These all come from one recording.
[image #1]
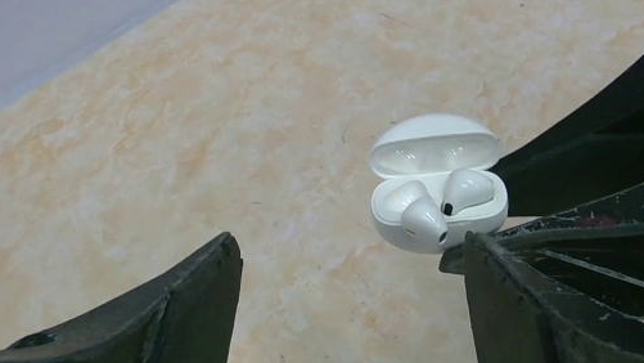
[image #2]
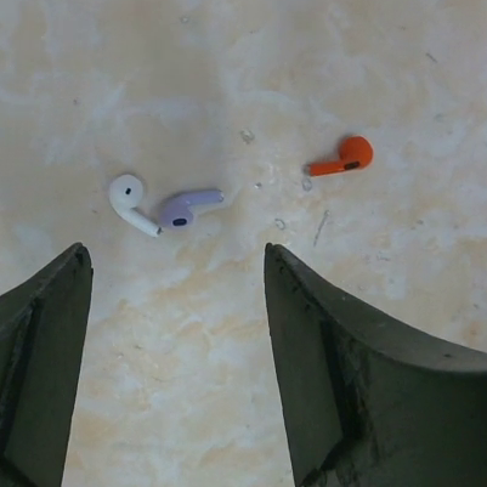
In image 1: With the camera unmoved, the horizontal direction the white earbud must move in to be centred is left.
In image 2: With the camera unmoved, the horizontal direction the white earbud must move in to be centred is right.
